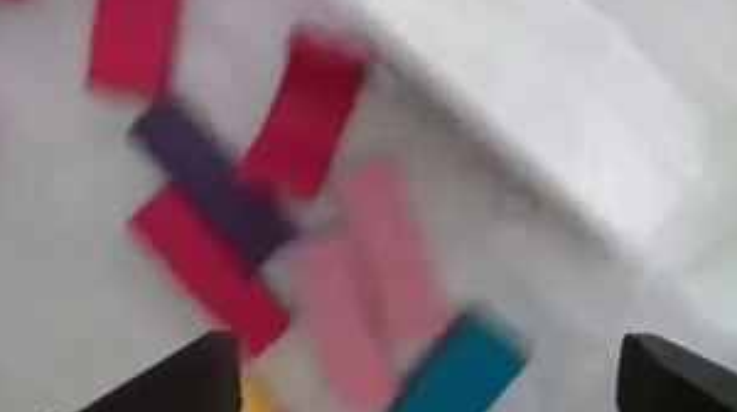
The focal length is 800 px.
Camera distance of the spot at pixel column 224, row 99? Answer in cm.

32.6

Kindly provide the distance between the spot at pixel column 649, row 256 and the spot at pixel column 561, row 256. Answer in cm.

3.4

Has the spot at pixel column 561, row 256 got more than 53 cm of space between it and the camera? True or false?

false

Depth-wise, which is further back, the spot at pixel column 35, row 94 or the spot at pixel column 141, row 398?

spot at pixel column 35, row 94

What's the distance to the spot at pixel column 684, row 138 from the camera position? Answer in cm.

31.3

i need the depth for the spot at pixel column 649, row 256
Answer in cm.

31.8

How far from the camera would you say the spot at pixel column 391, row 261 is? Answer in cm.

31.4

